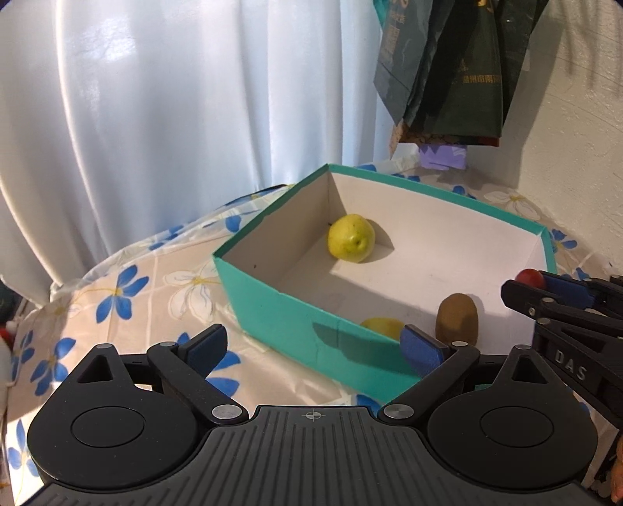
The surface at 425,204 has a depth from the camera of 0.33 m.
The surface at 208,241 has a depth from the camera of 0.44 m.
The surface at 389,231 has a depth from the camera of 0.39 m.
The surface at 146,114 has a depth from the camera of 0.37 m.
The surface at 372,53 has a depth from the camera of 0.45 m.
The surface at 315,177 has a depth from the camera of 0.36 m.
